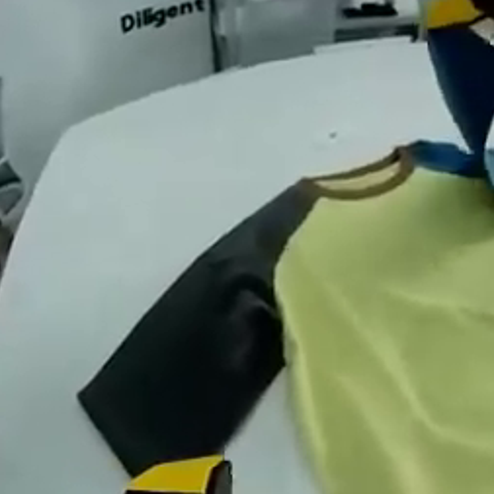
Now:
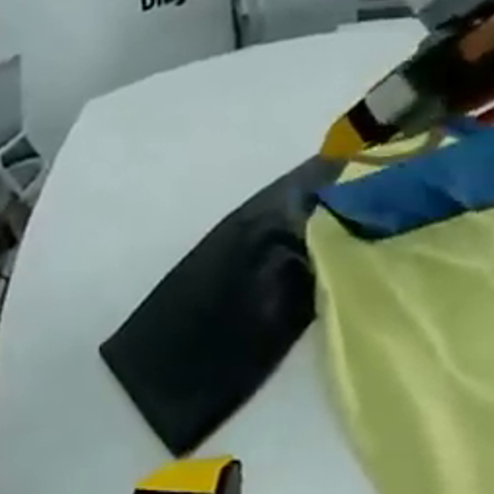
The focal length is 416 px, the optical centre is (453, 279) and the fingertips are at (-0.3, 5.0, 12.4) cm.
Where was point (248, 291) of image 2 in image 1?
[219, 337]
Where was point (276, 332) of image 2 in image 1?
[245, 381]
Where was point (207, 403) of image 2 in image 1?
[182, 450]
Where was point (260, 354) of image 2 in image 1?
[230, 403]
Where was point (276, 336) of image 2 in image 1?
[245, 385]
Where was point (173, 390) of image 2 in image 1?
[150, 436]
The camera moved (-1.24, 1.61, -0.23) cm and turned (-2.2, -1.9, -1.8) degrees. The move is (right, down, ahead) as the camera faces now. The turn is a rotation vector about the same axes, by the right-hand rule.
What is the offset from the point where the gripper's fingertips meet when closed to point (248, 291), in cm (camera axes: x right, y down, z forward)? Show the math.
Match in image 1: (219, 337)
Lens distortion: too large to triangulate
Depth ~ 24.6 cm
Right of the camera ~ -13.2 cm
Down from the camera ~ 0.8 cm
Offset = (right, down, depth) - fingertips = (-13.2, 0.8, 24.6) - (-0.3, 5.0, 12.4) = (-12.9, -4.2, 12.2) cm
Would the fingertips close on that exact spot? no
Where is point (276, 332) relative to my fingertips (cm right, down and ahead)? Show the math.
Match in image 1: (245, 381)
Lens distortion: too large to triangulate
Depth ~ 22.7 cm
Right of the camera ~ -10.4 cm
Down from the camera ~ 3.1 cm
Offset = (right, down, depth) - fingertips = (-10.4, 3.1, 22.7) - (-0.3, 5.0, 12.4) = (-10.1, -1.9, 10.3) cm
Would the fingertips close on that exact spot? no
